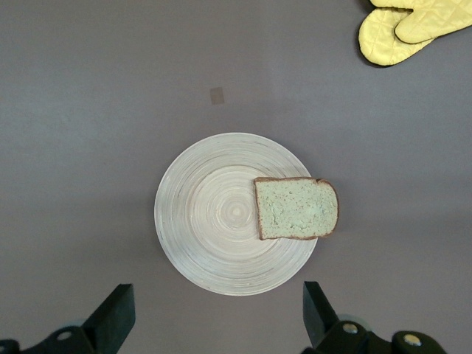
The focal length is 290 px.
Counting pixel columns from the left edge, does the crust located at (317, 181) come after the middle column?
=> Yes.
Is the left half of the image free of the crust?
=> Yes.
